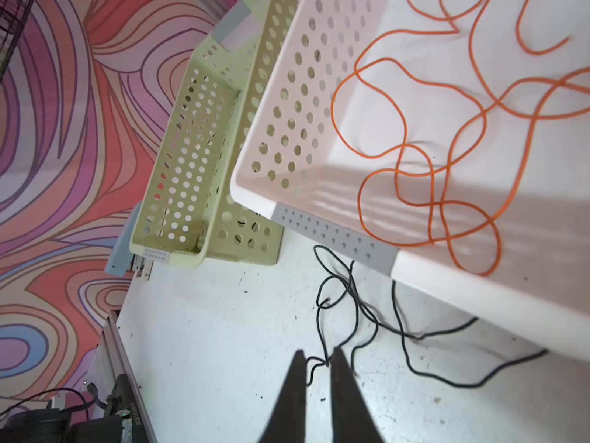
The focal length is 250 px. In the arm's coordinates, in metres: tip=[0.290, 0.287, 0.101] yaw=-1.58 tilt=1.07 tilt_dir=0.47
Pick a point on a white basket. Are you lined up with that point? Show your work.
White basket: pixel (583, 288)
Spot straight below the gripper: (402, 352)
Error right in the image ≈ 0.091 m
Error up in the image ≈ 0.027 m
Image right, in the arm's axes = (cos(yaw), sin(yaw)) = (cos(-1.58), sin(-1.58)) = (-0.009, -1.000)
Image up, in the arm's axes = (-sin(yaw), cos(yaw)) = (1.000, -0.009)
Move = error right × image right + error up × image up = 0.091 × (-0.009, -1.000) + 0.027 × (1.000, -0.009) = (0.026, -0.091) m
Goal = tip + move = (0.290, 0.287) + (0.026, -0.091) = (0.316, 0.196) m
Distance to move = √(0.026² + (-0.091)²) = 0.095 m
Lined up (within 0.02 m)? 0.095 ≥ 0.02, so no
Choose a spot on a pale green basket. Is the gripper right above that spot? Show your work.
Pale green basket: pixel (192, 225)
Spot straight below the gripper: (402, 352)
Error right in the image ≈ -0.292 m
Error up in the image ≈ 0.158 m
Image right, in the arm's axes = (cos(yaw), sin(yaw)) = (cos(-1.58), sin(-1.58)) = (-0.009, -1.000)
Image up, in the arm's axes = (-sin(yaw), cos(yaw)) = (1.000, -0.009)
Move = error right × image right + error up × image up = -0.292 × (-0.009, -1.000) + 0.158 × (1.000, -0.009) = (0.161, 0.291) m
Goal = tip + move = (0.290, 0.287) + (0.161, 0.291) = (0.451, 0.578) m
Distance to move = √(0.161² + 0.291²) = 0.333 m
Lined up (within 0.02 m)? 0.333 ≥ 0.02, so no
